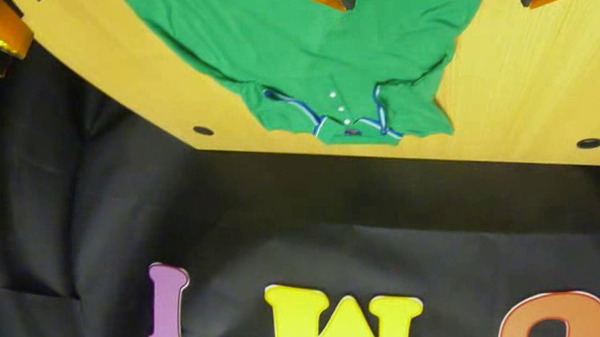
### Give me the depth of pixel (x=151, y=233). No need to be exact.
84 cm or so.

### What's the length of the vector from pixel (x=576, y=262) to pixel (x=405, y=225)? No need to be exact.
~39 cm

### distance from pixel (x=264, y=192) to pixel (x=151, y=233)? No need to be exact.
Best guess: 35 cm.

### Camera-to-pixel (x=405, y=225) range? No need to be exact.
I'd estimate 67 cm.

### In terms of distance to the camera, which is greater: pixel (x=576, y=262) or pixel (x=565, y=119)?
Pixel (x=576, y=262) sits farther back.

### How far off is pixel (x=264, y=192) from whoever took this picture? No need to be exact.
80 cm from the camera.

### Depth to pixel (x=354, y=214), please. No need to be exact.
It's 71 cm away.

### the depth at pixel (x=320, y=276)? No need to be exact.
It's 71 cm away.

